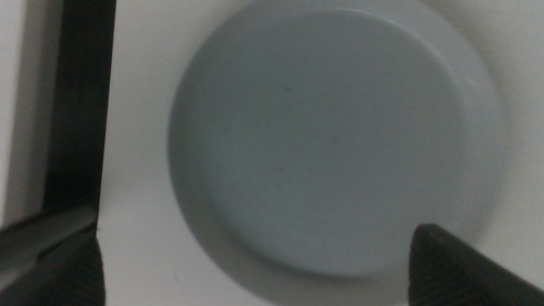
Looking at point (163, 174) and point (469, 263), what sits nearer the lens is point (469, 263).
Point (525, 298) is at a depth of 8.5 cm.
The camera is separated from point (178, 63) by 29.0 cm.
